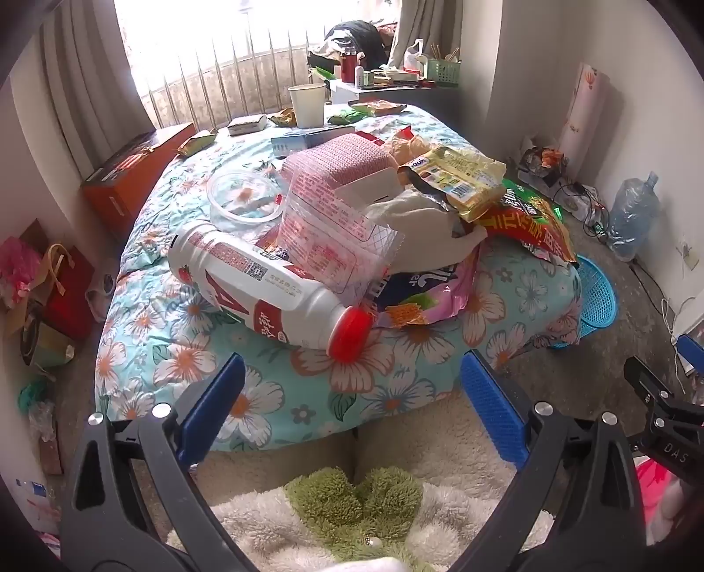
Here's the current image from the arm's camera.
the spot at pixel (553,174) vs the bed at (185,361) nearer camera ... The bed at (185,361)
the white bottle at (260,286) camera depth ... 187 mm
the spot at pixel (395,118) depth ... 463 mm
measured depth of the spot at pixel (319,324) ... 182 mm
